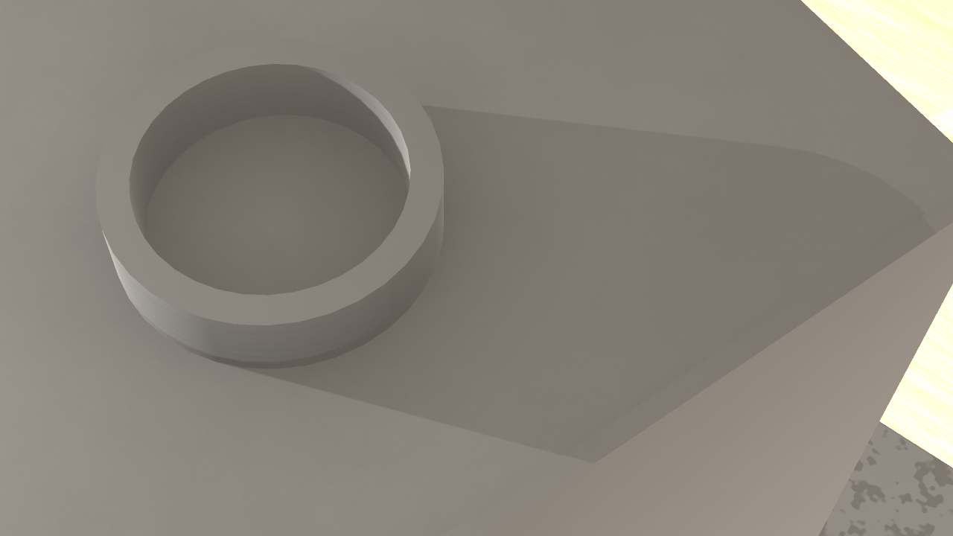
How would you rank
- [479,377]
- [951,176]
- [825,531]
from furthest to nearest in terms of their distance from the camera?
[825,531]
[951,176]
[479,377]

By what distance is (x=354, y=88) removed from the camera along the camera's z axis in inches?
17.47

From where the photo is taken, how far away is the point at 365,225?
0.446 meters

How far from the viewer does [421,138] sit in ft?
1.418

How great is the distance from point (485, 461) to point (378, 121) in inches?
4.12

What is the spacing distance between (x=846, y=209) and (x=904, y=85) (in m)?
1.312

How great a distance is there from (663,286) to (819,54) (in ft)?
0.322

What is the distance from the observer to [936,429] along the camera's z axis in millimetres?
1487

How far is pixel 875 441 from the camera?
2.527 feet

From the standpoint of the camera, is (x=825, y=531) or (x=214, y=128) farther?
(x=825, y=531)

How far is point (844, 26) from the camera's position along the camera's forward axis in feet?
5.717

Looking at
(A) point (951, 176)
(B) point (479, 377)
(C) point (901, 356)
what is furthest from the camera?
(C) point (901, 356)

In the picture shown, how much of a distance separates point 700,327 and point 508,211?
0.211 ft

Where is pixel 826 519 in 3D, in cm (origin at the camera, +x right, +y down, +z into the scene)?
(14.9, 10.7, 66.8)

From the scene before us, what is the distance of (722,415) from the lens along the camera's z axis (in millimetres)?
449

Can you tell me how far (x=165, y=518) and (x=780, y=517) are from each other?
0.288 m

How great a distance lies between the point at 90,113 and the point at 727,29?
195mm

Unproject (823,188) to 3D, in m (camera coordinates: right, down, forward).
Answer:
(0.100, -0.023, 0.454)

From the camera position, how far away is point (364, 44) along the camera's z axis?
1.575 ft

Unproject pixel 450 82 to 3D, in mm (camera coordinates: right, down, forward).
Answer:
(-8, -56, 473)

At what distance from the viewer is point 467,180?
454mm

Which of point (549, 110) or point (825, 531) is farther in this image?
point (825, 531)
